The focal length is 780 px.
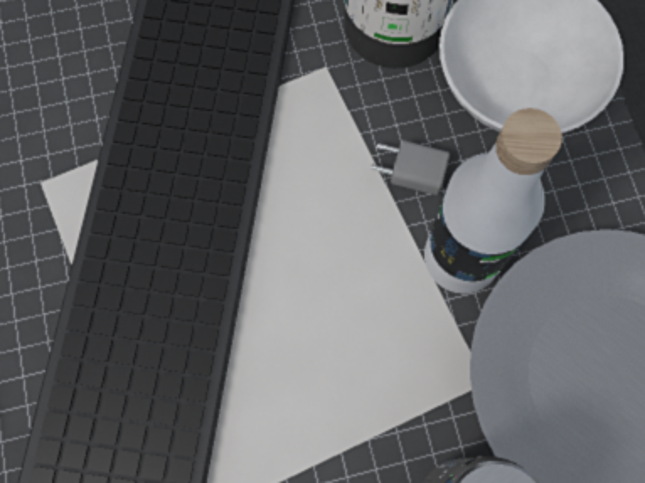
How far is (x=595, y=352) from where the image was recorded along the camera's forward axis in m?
0.581

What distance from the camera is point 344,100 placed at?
64.9 centimetres

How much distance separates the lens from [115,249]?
23.57 inches

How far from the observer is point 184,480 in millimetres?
550

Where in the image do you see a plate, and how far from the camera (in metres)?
(622, 382), 0.574 metres

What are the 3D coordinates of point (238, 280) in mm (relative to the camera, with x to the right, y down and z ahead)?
(-63, 29, 593)

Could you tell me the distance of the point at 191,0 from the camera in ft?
2.172

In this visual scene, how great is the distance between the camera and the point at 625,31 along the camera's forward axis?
62.56 inches

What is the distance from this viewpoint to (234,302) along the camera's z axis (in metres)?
0.588

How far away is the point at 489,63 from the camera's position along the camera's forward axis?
0.651 metres

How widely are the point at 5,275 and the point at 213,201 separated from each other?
0.557 ft

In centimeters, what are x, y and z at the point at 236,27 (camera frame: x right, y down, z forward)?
(-7.1, -17.8, 65.1)
